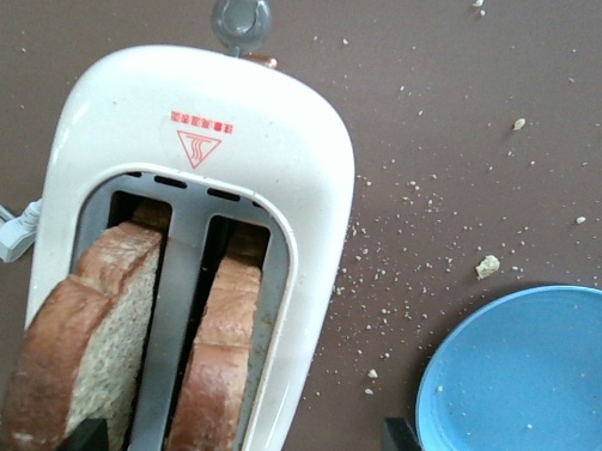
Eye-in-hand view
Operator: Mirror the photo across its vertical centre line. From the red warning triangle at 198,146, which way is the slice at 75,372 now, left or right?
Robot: right
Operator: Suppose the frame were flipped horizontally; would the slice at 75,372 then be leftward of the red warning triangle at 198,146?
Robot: no
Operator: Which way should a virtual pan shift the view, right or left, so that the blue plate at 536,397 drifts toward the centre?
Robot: right
